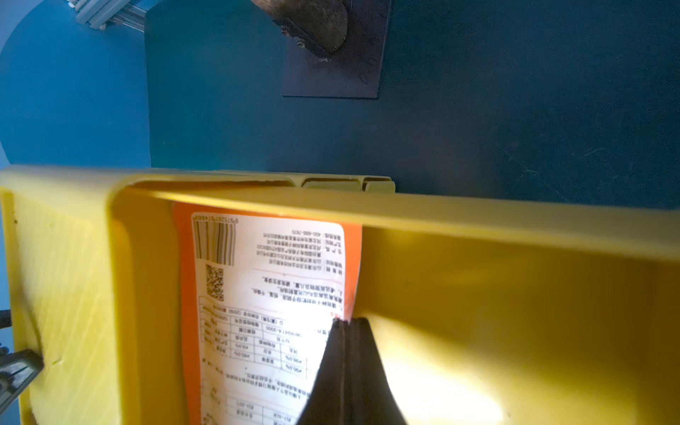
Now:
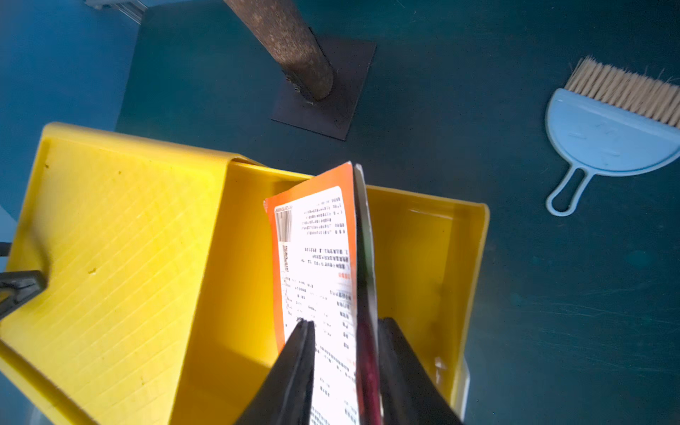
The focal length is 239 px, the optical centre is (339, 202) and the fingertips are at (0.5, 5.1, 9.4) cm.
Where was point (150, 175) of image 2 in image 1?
[64, 228]
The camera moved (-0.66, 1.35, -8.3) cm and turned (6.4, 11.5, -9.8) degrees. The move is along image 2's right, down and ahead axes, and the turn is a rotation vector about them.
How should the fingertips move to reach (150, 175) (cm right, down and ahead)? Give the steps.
In image 1: (64, 228)
Lens distortion: small
Without the rotation = (64, 228) rotated by (-6.4, -11.5, 9.8) degrees = (-91, 200)
Disparity in x = -91 - 150 = -241 px
Pixels from centre = -91 - 339 = -430 px
Depth = (focal length * move right - pixels from centre * move ahead) / disparity = (239 * (-0.66) - (-430) * (-8.3)) / (-241) = (-157.74 - 3569) / (-241) = -3726.74 / (-241) = 15.5 cm
Right of the camera: about -12.3 cm
Down from the camera: about -1.6 cm
From the fingertips = (right, down, depth) - fingertips = (-12.3, -1.6, 15.5) - (0.5, 5.1, 9.4) = (-12.8, -6.7, 6.1) cm
Is that point where the fingertips would close? no
